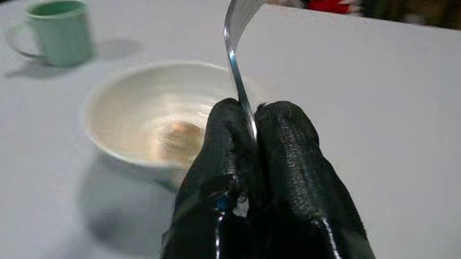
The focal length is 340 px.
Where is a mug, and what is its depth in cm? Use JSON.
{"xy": [58, 23], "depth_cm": 44.3}
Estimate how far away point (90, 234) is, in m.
0.258
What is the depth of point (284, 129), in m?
0.077
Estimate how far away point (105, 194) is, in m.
0.290
